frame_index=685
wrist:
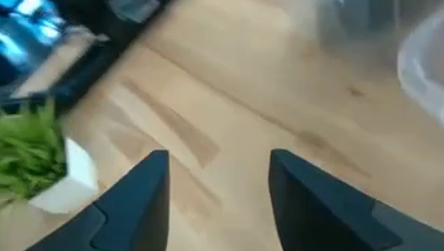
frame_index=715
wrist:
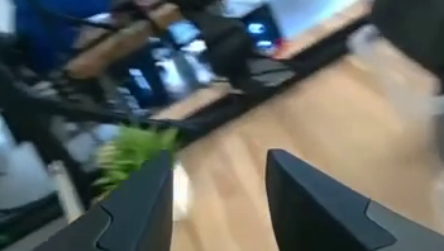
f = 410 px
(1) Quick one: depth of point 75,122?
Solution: Point 75,122 lies at roughly 73.0 cm from the camera.
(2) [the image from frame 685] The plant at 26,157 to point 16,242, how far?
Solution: The distance of the plant at 26,157 from point 16,242 is about 18.0 cm.
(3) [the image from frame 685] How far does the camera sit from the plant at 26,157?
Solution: The estimated depth of the plant at 26,157 from the camera is 43.7 cm.
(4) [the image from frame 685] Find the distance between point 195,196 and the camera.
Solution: From the lens, point 195,196 is about 46.0 cm away.
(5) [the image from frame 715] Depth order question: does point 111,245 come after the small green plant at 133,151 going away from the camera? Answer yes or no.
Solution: no
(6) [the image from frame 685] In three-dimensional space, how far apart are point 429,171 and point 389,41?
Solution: The distance separating point 429,171 and point 389,41 is roughly 13.9 cm.
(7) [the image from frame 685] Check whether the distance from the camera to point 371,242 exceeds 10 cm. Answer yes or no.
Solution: no
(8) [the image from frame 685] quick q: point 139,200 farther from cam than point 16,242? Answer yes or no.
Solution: no
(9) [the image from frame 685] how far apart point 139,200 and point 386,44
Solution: In the real scene, point 139,200 and point 386,44 are separated by 41.7 cm, point to point.
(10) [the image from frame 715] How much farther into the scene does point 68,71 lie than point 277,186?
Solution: Point 68,71 is farther from the camera than point 277,186 by 170.2 cm.
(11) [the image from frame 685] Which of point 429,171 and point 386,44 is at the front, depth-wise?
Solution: Looking at point 429,171 and point 386,44, the camera sits closer to point 429,171.
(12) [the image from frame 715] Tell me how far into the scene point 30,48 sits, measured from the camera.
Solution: Relative to the camera, point 30,48 sits at a depth of 192.5 cm.
